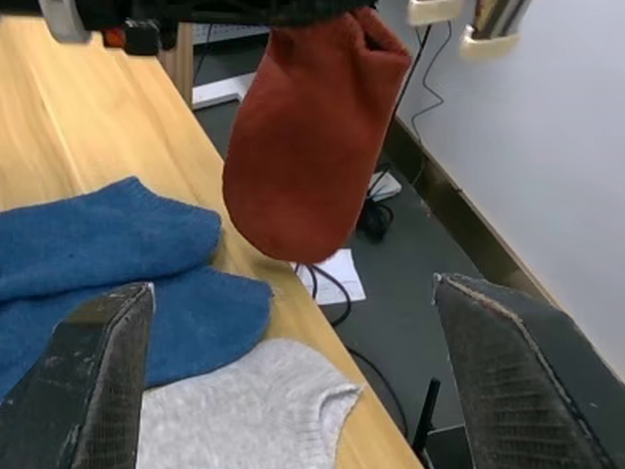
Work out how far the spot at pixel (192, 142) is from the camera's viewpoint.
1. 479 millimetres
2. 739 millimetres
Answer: 1.
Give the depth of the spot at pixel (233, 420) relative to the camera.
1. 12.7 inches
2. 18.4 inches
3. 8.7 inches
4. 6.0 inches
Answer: 1.
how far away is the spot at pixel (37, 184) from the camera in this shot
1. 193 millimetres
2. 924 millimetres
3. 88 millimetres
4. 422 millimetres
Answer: 4.
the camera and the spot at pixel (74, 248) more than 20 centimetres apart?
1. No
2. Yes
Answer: 2.
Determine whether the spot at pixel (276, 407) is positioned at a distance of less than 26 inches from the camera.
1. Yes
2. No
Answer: 1.
